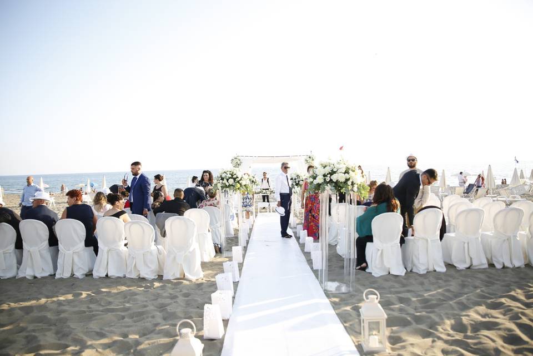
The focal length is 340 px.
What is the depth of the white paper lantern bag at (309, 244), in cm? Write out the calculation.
Opposite edges: (309, 236), (307, 252)
Actual span ~ 34.0 cm
Apparent span = sqrt((309 - 307)**2 + (252 - 236)**2) = 16 px
Depth = focal length * actual span / apparent span = 340 * 34.0 / 16 = 722.5 cm
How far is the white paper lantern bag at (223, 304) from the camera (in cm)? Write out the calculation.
Opposite edges: (223, 290), (223, 319)
Actual span ~ 33.7 cm
Apparent span = 319 - 290 = 29 px
Depth = focal length * actual span / apparent span = 340 * 33.7 / 29 = 395.1 cm
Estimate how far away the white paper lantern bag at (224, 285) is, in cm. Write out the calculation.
Opposite edges: (215, 275), (234, 294)
Actual span ~ 34.5 cm
Apparent span = sqrt((234 - 215)**2 + (294 - 275)**2) = 27 px
Depth = focal length * actual span / apparent span = 340 * 34.5 / 27 = 434.4 cm
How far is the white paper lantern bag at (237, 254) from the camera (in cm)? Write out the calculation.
Opposite edges: (237, 245), (238, 263)
Actual span ~ 32.8 cm
Apparent span = sqrt((238 - 237)**2 + (263 - 245)**2) = 18 px
Depth = focal length * actual span / apparent span = 340 * 32.8 / 18 = 619.6 cm
